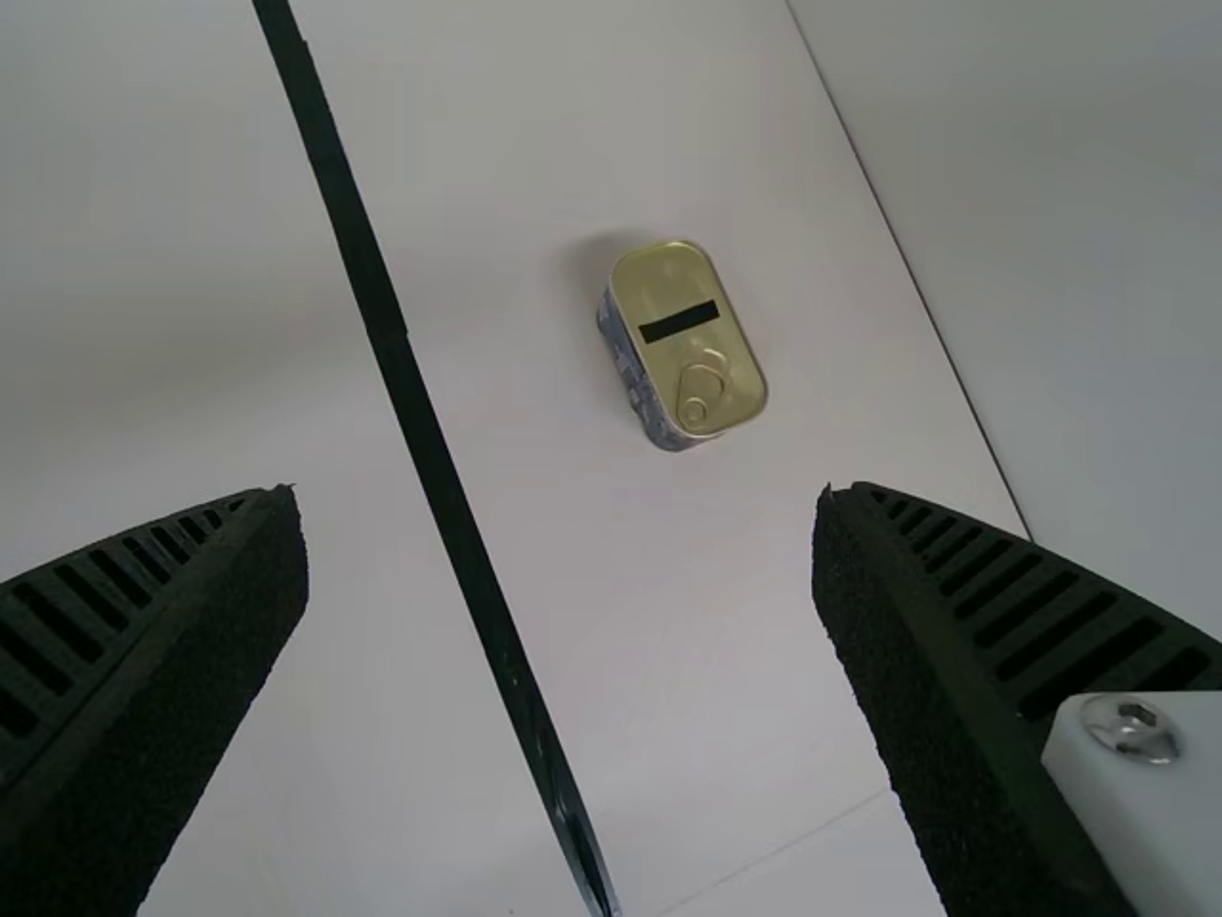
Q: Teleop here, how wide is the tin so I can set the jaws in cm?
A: 6.6 centimeters
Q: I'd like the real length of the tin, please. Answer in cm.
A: 10.2 centimeters
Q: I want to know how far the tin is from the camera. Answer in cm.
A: 37.1 centimeters
